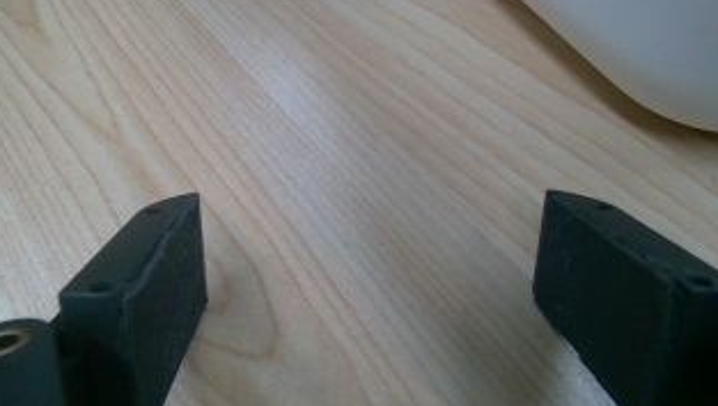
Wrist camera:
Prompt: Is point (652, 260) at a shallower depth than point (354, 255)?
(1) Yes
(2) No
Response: (1) Yes

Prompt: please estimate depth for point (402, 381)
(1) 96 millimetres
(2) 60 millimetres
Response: (1) 96 millimetres

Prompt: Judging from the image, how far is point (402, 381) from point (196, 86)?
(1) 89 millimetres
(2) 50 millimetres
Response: (1) 89 millimetres

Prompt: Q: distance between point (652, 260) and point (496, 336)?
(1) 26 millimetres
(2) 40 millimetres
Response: (2) 40 millimetres

